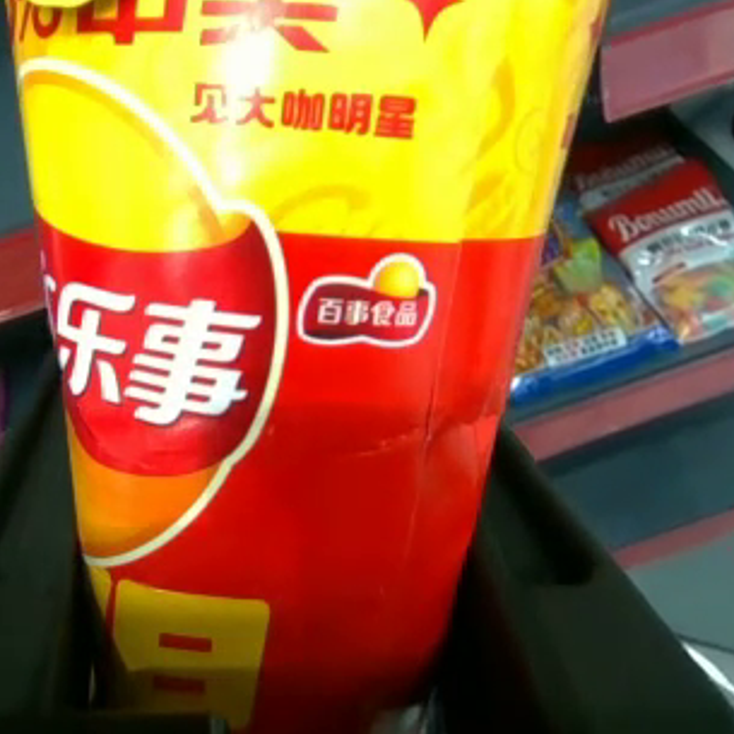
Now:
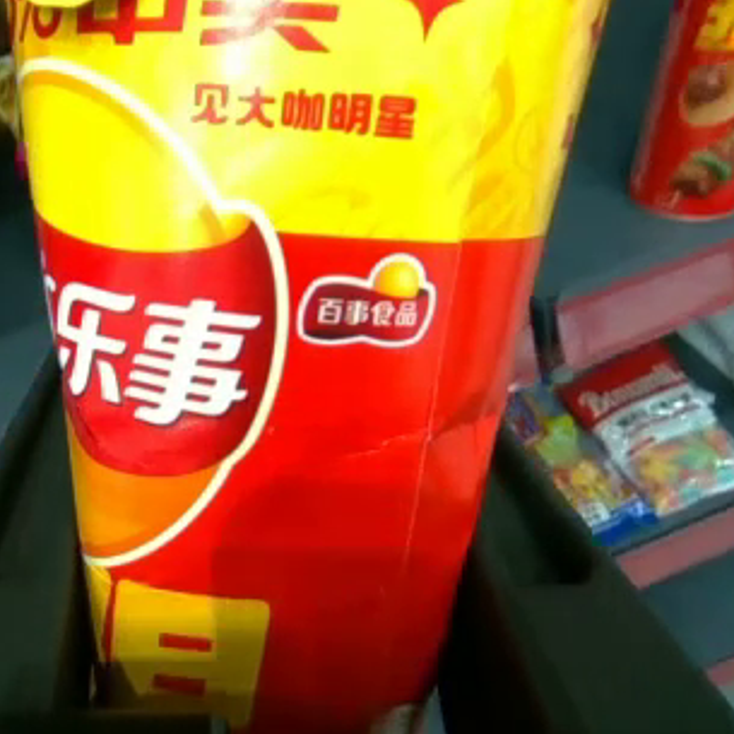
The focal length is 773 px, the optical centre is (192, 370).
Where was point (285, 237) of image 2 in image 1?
moved
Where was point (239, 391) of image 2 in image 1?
moved
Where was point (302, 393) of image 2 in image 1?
moved
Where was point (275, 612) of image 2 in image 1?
moved
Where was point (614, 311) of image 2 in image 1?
[671, 47]
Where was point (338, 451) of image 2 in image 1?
moved
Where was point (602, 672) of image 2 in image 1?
on the gripper
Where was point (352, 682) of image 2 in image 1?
on the gripper
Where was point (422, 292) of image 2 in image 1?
on the gripper
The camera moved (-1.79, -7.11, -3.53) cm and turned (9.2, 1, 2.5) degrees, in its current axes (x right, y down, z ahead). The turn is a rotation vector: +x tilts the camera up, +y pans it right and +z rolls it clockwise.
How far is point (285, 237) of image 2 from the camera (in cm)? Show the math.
Same point in image 1: it moved, so can't triangulate
Estimated depth ≈ 5.9 cm
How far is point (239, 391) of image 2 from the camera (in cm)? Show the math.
Same point in image 1: it moved, so can't triangulate
Estimated depth ≈ 6.4 cm
